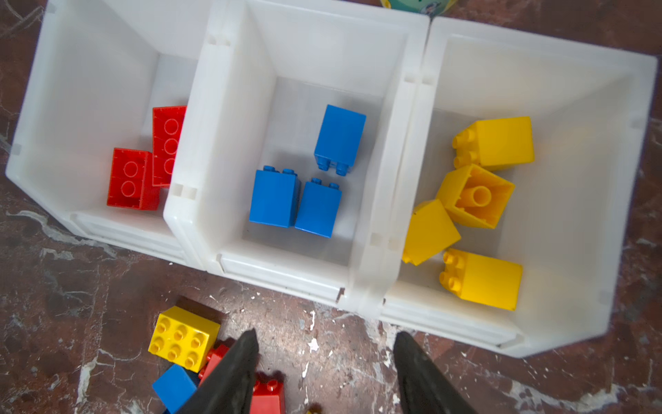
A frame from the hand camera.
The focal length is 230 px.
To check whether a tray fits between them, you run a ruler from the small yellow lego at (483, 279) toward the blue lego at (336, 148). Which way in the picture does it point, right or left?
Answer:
Left.
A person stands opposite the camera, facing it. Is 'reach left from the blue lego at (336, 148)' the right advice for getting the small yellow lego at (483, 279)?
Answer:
Yes.
